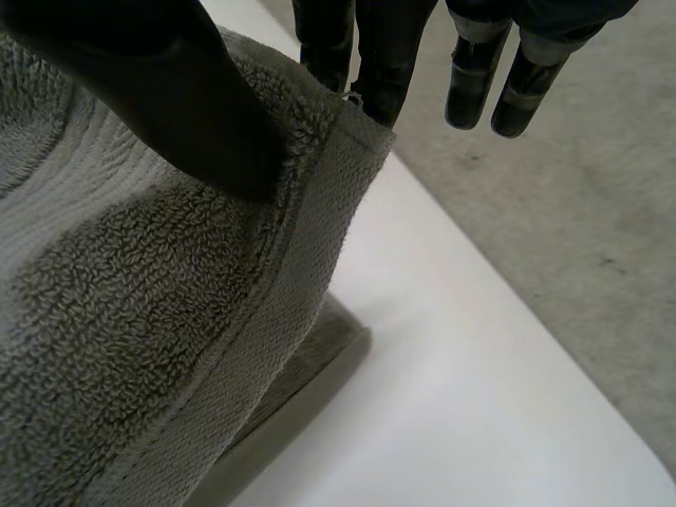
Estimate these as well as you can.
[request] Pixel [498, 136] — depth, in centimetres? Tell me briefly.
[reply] In camera coordinates, pixel [498, 136] has a depth of 53.0 cm.
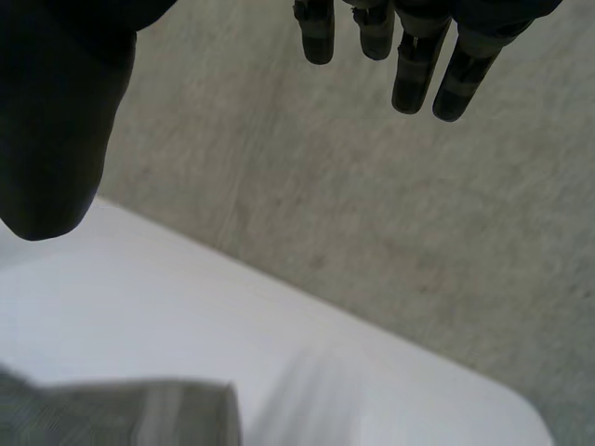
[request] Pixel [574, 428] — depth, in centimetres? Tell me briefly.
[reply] In camera coordinates, pixel [574, 428] has a depth of 63.2 cm.
